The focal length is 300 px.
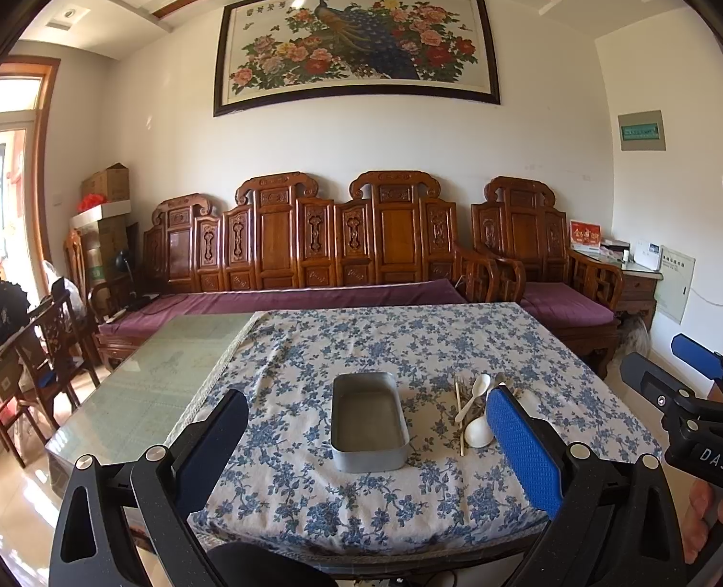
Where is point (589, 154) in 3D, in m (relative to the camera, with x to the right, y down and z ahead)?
(1.644, -1.046, 1.486)

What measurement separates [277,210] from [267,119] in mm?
611

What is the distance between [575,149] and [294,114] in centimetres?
191.2

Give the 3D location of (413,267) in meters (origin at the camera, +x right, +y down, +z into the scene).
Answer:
(0.298, -0.149, 1.671)

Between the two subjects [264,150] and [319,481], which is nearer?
[319,481]

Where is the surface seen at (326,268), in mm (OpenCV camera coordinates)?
(-200, -144, 1687)

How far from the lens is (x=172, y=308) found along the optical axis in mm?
1435

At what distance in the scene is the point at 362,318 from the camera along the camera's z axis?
96.5cm

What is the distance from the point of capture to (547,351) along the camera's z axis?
69.7cm

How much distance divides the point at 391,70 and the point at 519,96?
2.814 ft

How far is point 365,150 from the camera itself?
1599 millimetres

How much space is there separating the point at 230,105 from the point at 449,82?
1.374 metres

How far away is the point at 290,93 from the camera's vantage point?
1468 millimetres

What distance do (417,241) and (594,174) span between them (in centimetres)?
150.2

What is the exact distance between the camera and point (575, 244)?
1.600m

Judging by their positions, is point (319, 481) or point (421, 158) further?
point (421, 158)

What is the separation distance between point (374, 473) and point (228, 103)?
205.5 centimetres

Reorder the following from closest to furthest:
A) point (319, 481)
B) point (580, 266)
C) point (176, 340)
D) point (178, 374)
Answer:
point (319, 481), point (178, 374), point (176, 340), point (580, 266)

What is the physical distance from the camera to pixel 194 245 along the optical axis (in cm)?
169.8

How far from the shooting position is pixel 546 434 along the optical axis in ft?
0.246

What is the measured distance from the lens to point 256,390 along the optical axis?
0.610m

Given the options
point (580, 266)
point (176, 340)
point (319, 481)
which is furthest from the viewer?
point (580, 266)

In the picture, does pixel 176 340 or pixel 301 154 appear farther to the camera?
pixel 301 154
